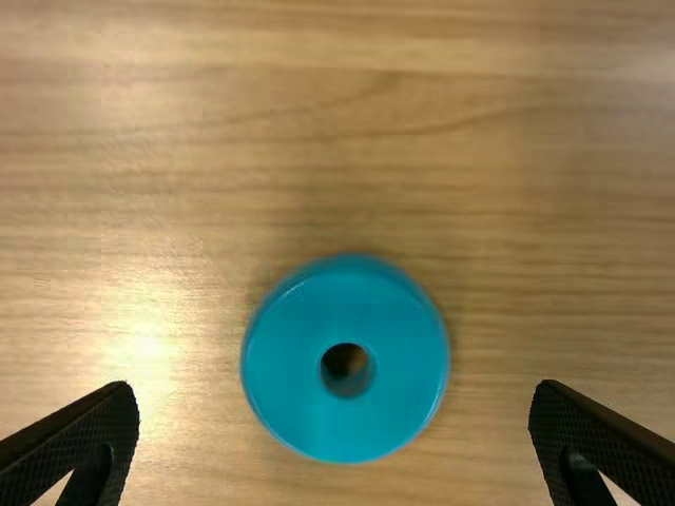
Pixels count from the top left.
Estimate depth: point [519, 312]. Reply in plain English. 5.3 inches.
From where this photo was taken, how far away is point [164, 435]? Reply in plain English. I'd estimate 5.5 inches.
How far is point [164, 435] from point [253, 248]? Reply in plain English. 2.8 inches
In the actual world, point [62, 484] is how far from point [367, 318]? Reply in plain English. Looks like 4.9 inches.
